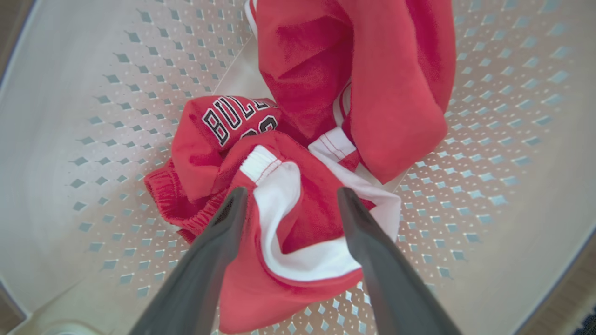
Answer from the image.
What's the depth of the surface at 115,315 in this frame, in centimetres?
Approximately 11.8 centimetres
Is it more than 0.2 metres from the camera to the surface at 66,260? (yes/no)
No
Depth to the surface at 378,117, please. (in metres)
Approximately 0.117 metres
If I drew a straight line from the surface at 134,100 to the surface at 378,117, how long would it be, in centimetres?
Approximately 15.5 centimetres
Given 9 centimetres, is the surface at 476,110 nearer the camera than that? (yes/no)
No
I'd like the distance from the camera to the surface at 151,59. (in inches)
Approximately 5.5 inches
